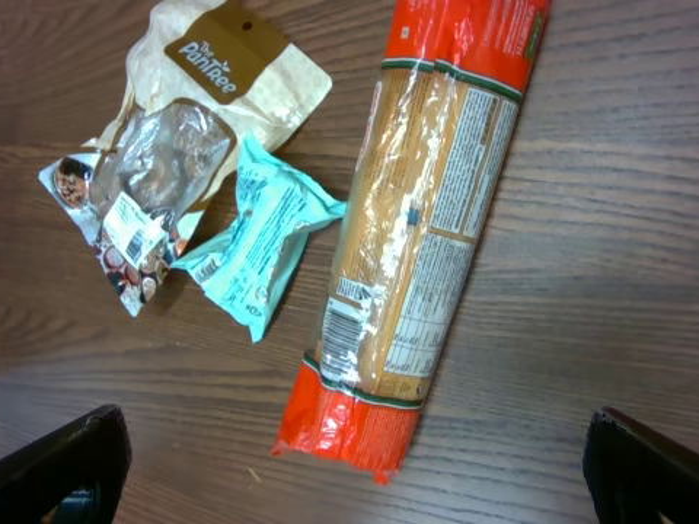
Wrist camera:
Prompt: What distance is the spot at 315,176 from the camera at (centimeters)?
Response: The camera is separated from the spot at 315,176 by 32.5 centimeters.

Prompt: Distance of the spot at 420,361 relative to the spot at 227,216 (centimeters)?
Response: Measured in 3D, the distance from the spot at 227,216 to the spot at 420,361 is 18.5 centimeters.

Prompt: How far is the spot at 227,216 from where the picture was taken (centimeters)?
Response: The range from the camera to the spot at 227,216 is 35.9 centimeters.

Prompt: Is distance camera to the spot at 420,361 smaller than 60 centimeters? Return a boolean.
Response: true

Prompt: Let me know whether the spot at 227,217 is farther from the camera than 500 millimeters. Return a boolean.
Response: false

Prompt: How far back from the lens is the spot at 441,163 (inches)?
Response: In camera coordinates, the spot at 441,163 has a depth of 9.7 inches.

